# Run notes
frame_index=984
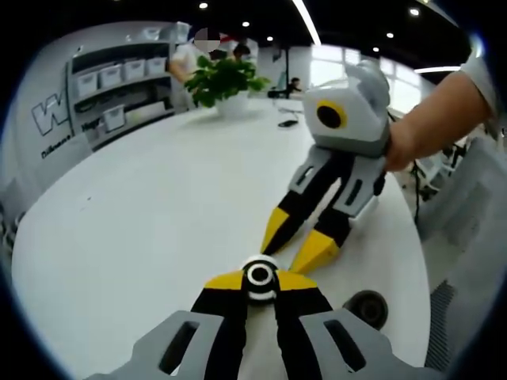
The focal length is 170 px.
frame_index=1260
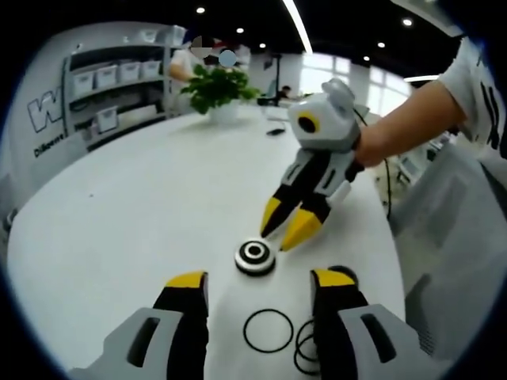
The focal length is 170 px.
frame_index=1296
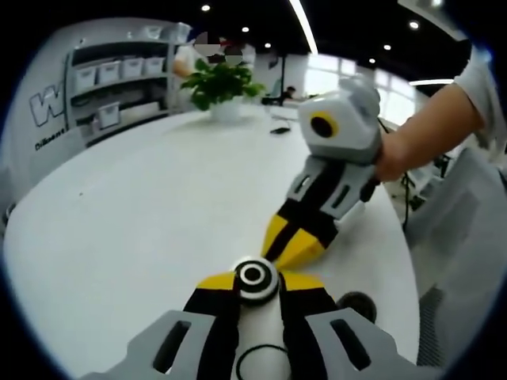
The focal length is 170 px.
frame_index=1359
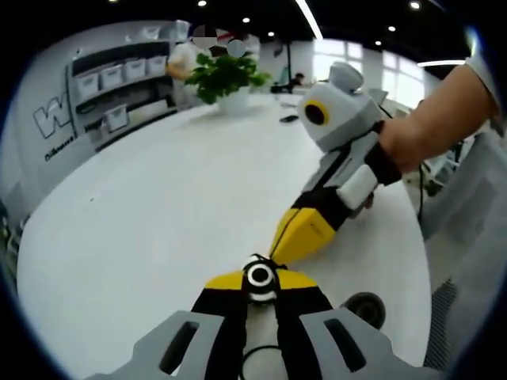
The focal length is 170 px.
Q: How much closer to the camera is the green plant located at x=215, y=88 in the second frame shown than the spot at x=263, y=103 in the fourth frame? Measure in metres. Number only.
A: 0.308
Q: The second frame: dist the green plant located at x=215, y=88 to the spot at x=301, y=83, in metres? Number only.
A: 4.364
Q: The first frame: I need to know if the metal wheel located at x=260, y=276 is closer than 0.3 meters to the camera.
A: Yep
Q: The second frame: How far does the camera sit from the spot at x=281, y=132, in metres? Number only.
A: 0.635
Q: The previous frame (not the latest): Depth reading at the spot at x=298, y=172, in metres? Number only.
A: 0.320
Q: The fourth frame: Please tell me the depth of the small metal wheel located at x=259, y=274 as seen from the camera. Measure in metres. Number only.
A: 0.126
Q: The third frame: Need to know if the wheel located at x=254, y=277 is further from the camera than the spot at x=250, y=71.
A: Nope
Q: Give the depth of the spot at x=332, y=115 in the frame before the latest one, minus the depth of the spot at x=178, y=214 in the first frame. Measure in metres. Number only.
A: -0.084
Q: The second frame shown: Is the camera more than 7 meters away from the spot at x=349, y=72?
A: Nope
